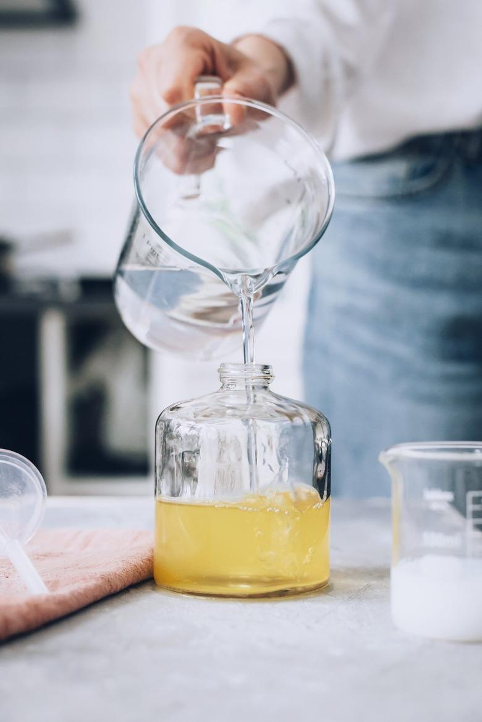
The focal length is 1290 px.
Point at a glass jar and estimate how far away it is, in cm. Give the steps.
Pixel: (243, 491)
Endpoints: (238, 595), (245, 365)
Size in the image = √((245 - 238)² + (595 - 365)²) = 230 px
Physical size ≈ 11.8 cm
Depth = focal length × physical size / size in the image = 1290 × 11.8 / 230 = 66.2 cm
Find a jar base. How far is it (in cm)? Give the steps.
Pixel: (241, 588)
Endpoints: (156, 583), (325, 586)
Size in the image = √((325 - 156)² + (586 - 583)²) = 169 px
Physical size ≈ 8.4 cm
Depth = focal length × physical size / size in the image = 1290 × 8.4 / 169 = 64.1 cm
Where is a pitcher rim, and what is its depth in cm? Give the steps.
Pixel: (271, 112)
Endpoints: (133, 162), (333, 193)
Size in the image = √((333 - 133)² + (193 - 162)²) = 202 px
Physical size ≈ 11.1 cm
Depth = focal length × physical size / size in the image = 1290 × 11.1 / 202 = 70.9 cm
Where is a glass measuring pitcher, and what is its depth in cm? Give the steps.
Pixel: (217, 221)
Endpoints: (158, 349), (267, 106)
Size in the image = √((267 - 158)² + (349 - 106)²) = 266 px
Physical size ≈ 15.7 cm
Depth = focal length × physical size / size in the image = 1290 × 15.7 / 266 = 76.1 cm
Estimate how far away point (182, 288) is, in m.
0.745
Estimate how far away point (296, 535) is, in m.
0.650
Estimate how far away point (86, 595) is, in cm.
61.0
